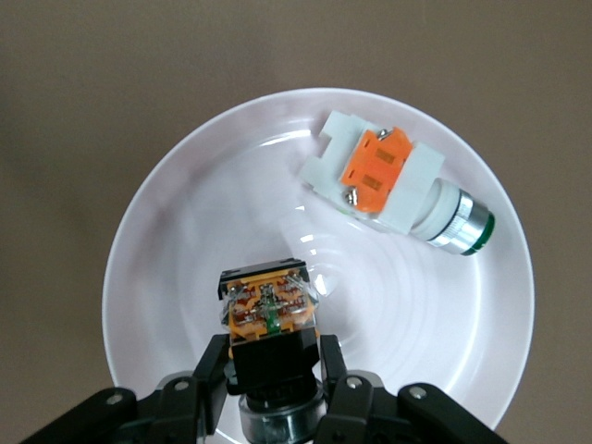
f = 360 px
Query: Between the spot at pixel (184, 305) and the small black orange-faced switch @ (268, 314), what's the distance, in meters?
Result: I'd say 0.046 m.
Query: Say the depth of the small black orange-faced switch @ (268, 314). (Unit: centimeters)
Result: It's roughly 13.4 cm from the lens.
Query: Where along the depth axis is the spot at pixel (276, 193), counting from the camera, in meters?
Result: Depth: 0.163 m.
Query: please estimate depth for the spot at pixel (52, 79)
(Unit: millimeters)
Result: 156 mm from the camera.
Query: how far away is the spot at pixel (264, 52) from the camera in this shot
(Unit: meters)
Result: Its depth is about 0.166 m.
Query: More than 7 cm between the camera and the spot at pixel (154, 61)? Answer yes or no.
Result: Yes
